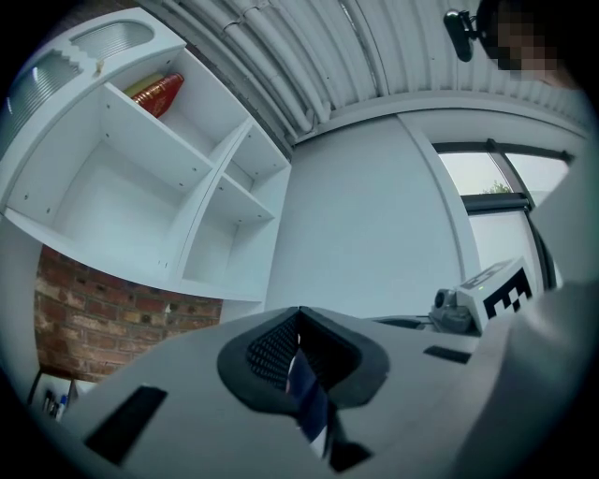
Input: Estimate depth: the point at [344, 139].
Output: 104.7 centimeters
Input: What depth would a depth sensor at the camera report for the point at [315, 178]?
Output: 102.3 centimeters
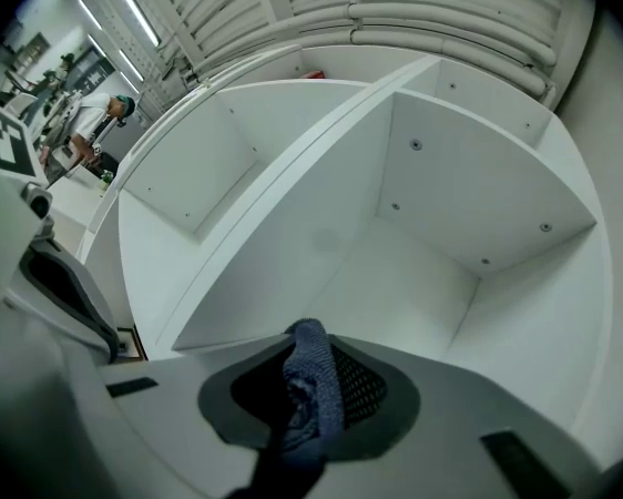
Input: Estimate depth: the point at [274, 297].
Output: 16.4 centimeters
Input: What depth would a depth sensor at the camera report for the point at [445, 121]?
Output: 11.3 centimeters
